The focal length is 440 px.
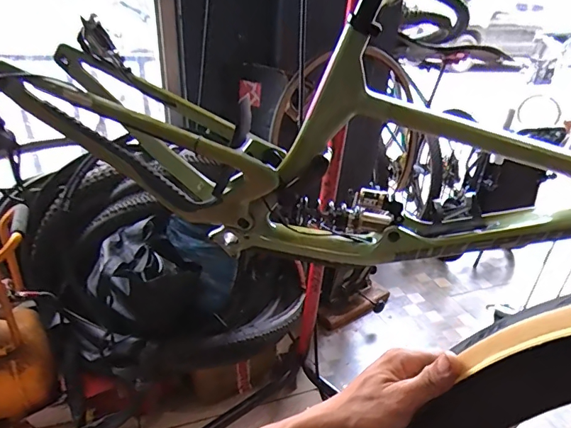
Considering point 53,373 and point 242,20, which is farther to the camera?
point 242,20

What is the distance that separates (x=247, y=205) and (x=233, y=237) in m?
0.10

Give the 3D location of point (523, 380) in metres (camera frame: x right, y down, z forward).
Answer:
(0.172, 0.121, 0.298)

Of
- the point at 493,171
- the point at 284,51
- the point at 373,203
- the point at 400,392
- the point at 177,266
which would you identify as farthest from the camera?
the point at 493,171

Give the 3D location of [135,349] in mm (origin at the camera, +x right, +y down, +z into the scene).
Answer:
(-403, 372, 1172)

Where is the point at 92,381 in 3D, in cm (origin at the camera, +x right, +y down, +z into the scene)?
(-54.2, 47.8, 121.5)

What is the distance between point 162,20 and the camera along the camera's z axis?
1.34m

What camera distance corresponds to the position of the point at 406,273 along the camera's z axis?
6.600ft

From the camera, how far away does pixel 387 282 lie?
200.6 cm

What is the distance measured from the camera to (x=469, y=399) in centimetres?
32.4

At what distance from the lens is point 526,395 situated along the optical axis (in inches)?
11.80

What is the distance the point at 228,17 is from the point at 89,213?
683mm

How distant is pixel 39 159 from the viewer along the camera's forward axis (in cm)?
137.9

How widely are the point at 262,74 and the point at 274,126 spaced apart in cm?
16.1

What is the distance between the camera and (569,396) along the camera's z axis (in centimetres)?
28.5

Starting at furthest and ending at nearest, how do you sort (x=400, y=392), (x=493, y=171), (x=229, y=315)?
(x=493, y=171)
(x=229, y=315)
(x=400, y=392)

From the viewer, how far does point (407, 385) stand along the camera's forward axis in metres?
0.34

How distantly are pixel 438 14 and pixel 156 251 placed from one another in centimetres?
195.9

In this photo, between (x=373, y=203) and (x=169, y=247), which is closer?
(x=373, y=203)

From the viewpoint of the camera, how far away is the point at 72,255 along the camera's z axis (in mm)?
1279

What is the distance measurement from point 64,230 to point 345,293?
1.00 metres

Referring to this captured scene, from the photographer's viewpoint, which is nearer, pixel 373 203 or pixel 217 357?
pixel 373 203

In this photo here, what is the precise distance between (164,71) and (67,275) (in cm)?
66.0
